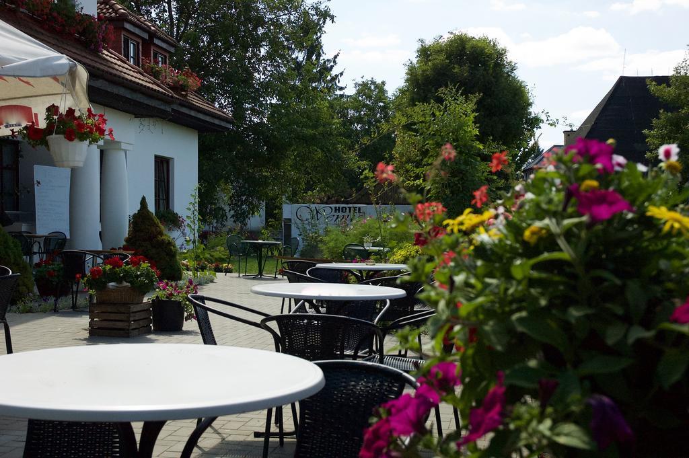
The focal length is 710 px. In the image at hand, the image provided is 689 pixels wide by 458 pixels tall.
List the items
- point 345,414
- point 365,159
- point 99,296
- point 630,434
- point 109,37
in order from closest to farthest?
point 630,434 → point 345,414 → point 99,296 → point 109,37 → point 365,159

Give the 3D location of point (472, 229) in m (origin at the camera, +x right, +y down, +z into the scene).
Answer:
(0.30, 0.00, 1.68)

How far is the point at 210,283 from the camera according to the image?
14586mm

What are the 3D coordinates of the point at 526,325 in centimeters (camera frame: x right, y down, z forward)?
(32, 17, 124)

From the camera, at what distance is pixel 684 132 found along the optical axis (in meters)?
23.0

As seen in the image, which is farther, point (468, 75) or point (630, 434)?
point (468, 75)

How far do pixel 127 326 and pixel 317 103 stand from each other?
19.6 m

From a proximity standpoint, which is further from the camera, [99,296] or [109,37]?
[109,37]

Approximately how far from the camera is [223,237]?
2084cm

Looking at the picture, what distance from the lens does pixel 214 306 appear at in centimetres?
1040

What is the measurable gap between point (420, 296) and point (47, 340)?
6.92 metres

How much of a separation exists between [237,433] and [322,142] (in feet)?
73.8

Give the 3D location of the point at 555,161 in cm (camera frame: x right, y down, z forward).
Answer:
(42, -14, 142)

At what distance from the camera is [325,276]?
7379 mm

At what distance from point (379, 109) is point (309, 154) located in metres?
22.5

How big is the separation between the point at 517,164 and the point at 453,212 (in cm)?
1214

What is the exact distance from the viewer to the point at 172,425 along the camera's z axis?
4.51 m

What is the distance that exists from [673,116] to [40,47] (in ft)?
74.1

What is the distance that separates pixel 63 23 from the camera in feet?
40.9

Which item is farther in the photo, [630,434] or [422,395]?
[422,395]

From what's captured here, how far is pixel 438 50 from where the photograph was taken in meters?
30.4

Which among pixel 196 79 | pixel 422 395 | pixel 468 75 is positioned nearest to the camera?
pixel 422 395

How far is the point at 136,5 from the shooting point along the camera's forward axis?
25.6 metres
